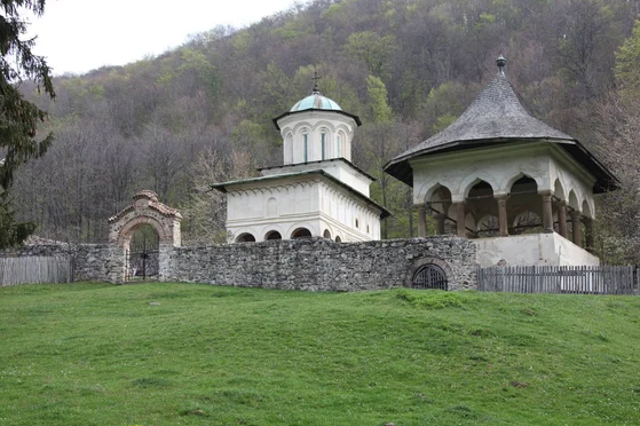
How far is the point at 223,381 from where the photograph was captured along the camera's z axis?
12.7 meters

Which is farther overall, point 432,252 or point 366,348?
point 432,252

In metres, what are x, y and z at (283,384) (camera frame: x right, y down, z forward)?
(-0.60, 2.81, 12.67)

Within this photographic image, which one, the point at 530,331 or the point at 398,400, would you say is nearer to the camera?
the point at 398,400

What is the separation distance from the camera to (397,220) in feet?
168

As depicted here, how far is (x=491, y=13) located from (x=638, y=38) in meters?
30.2

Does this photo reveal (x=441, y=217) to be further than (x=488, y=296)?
Yes

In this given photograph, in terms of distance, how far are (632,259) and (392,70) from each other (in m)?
42.9

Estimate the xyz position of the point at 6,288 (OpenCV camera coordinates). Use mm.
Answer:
(-11520, 2753, 28314)

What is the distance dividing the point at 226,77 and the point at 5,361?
2602 inches

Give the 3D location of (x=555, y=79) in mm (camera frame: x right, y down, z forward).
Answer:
(16192, -9158, 52686)

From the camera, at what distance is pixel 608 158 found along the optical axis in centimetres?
3412

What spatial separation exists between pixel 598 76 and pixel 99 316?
41.8 m

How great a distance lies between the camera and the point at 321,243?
25665 millimetres

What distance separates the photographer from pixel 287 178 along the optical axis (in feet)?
110

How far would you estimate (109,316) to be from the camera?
20.5m

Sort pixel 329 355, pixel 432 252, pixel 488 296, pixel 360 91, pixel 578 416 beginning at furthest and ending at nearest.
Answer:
1. pixel 360 91
2. pixel 432 252
3. pixel 488 296
4. pixel 329 355
5. pixel 578 416

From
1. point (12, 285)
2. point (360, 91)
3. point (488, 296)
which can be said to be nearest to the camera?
point (488, 296)

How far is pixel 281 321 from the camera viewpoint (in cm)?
1685

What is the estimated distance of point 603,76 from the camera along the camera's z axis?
51.5 metres

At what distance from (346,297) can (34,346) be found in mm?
7950

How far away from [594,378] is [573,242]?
16661mm

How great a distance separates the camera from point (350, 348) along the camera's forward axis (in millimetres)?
14666
